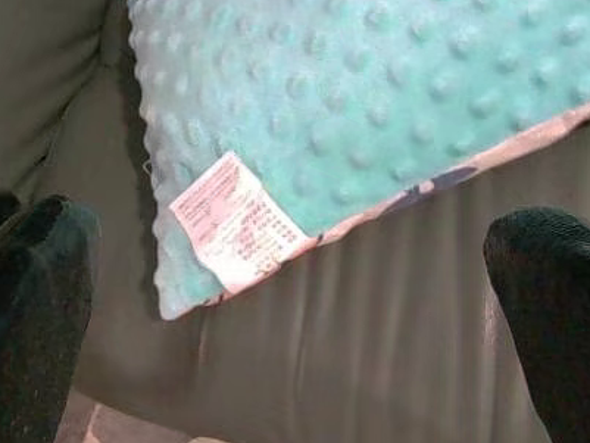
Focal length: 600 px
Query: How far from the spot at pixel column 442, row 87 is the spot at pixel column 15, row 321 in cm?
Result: ~20.6 cm
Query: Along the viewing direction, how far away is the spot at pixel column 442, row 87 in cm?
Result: ~24.0 cm
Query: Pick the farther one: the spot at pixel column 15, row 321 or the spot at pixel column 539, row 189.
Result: the spot at pixel column 539, row 189
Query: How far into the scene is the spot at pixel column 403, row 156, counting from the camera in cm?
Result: ~24.9 cm
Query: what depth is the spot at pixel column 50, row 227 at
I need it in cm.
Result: ~8.4 cm
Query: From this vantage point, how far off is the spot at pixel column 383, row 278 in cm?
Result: ~31.6 cm
